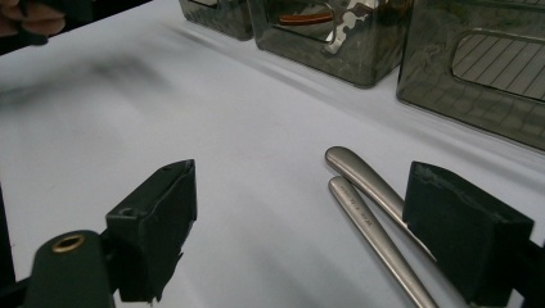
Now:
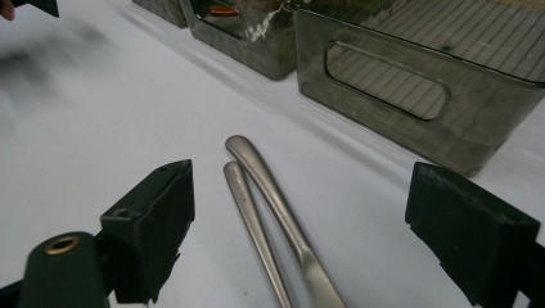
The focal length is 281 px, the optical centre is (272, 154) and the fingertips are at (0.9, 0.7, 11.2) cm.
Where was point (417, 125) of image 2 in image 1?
out of view
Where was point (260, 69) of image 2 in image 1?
[345, 77]
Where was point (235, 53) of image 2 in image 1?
[313, 60]
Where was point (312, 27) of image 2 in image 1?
[441, 14]
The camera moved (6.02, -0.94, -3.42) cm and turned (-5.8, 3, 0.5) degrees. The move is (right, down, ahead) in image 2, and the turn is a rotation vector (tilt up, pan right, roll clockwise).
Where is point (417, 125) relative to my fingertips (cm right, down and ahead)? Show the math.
In image 1: out of view, so can't triangulate
Depth ≈ 17.4 cm
Right of the camera = (x − centre x) × depth ÷ focal length = (417 − 272) × 17.4 ÷ 281 = 9.0 cm
Down from the camera = (y − centre y) × depth ÷ focal length = (125 − 154) × 17.4 ÷ 281 = -1.8 cm
Offset = (right, down, depth) − fingertips = (9.0, -1.8, 17.4) − (0.9, 0.7, 11.2) = (8.1, -2.5, 6.2) cm
Between the fingers? no
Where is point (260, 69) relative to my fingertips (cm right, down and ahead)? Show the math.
In image 1: (345, 77)
Lens distortion: small
Without the rotation = (345, 77) rotated by (5.8, -3, -0.5) degrees = (331, 46)
Parallax in x = 331 − 260 = 71 px
Pixels from centre = 331 − 272 = 59 px
Depth = (focal length × move right − pixels from centre × move ahead) ÷ parallax = (281 × 6.02 − 59 × (-3.42)) ÷ 71 = (1691.62 − (-201.78)) ÷ 71 = 1893.4 ÷ 71 = 26.7 cm
Right of the camera = (x − centre x) × depth ÷ focal length = (260 − 272) × 26.7 ÷ 281 = -1.1 cm
Down from the camera = (y − centre y) × depth ÷ focal length = (69 − 154) × 26.7 ÷ 281 = -8.1 cm
Offset = (right, down, depth) − fingertips = (-1.1, -8.1, 26.7) − (0.9, 0.7, 11.2) = (-2.0, -8.8, 15.5) cm
Between the fingers? no
